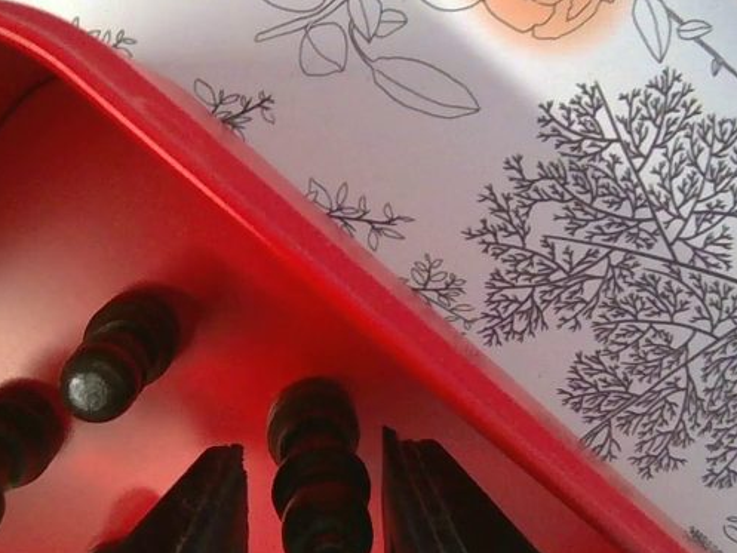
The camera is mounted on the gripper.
[request] Quick one: depth of the spot at (x=491, y=134)?
[reply] 115mm
[request] Quick one: depth of the spot at (x=162, y=421)?
[reply] 116mm
[request] Quick one: depth of the spot at (x=623, y=275)?
[reply] 124mm
[request] Quick one: depth of the spot at (x=421, y=540)?
[reply] 75mm
[request] Quick one: depth of the spot at (x=291, y=157)?
[reply] 112mm
